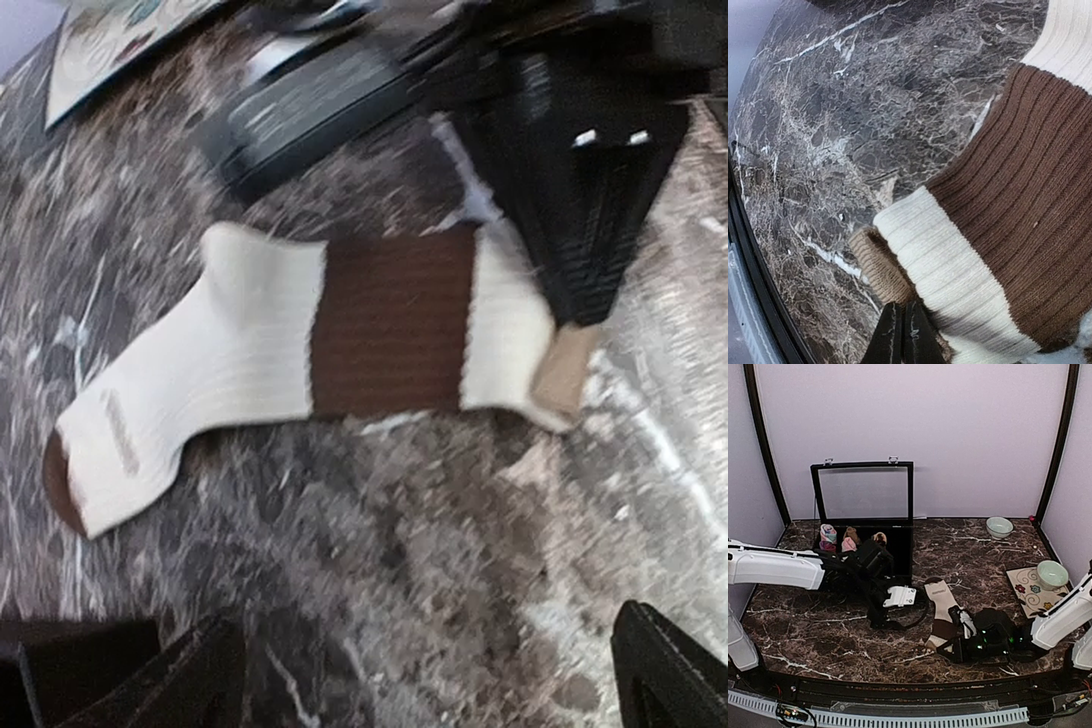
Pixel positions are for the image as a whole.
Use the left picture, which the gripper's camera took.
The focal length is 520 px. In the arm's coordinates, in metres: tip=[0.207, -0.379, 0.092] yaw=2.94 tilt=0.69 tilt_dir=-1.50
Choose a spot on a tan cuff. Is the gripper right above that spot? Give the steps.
Tan cuff: pixel (560, 372)
Where the gripper would land: (482, 576)
Error right in the picture: about 0.030 m
Error up in the picture: about 0.067 m
Picture right, in the arm's axes = (cos(yaw), sin(yaw)) = (cos(2.94), sin(2.94)) = (-0.980, 0.200)
Picture up, in the arm's axes = (-sin(yaw), cos(yaw)) = (-0.200, -0.980)
Move = error right * picture right + error up * picture up = 0.030 * (-0.980, 0.200) + 0.067 * (-0.200, -0.980) = (-0.043, -0.060) m
Target = tip + move = (0.207, -0.379) + (-0.043, -0.060) = (0.164, -0.439) m
Distance to move = sqrt((-0.043)^2 + (-0.060)^2) = 0.074 m
Lined up (within 0.02 m)? 0.074 >= 0.02, so no
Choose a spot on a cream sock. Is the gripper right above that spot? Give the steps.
Cream sock: pixel (249, 355)
Where the gripper would land: (482, 576)
Error right in the picture: about -0.093 m
Error up in the picture: about 0.087 m
Picture right, in the arm's axes = (cos(yaw), sin(yaw)) = (cos(2.94), sin(2.94)) = (-0.980, 0.200)
Picture up, in the arm's axes = (-sin(yaw), cos(yaw)) = (-0.200, -0.980)
Move = error right * picture right + error up * picture up = -0.093 * (-0.980, 0.200) + 0.087 * (-0.200, -0.980) = (0.074, -0.104) m
Target = tip + move = (0.207, -0.379) + (0.074, -0.104) = (0.281, -0.483) m
Distance to move = sqrt(0.074^2 + (-0.104)^2) = 0.128 m
Lined up (within 0.02 m)? 0.128 >= 0.02, so no
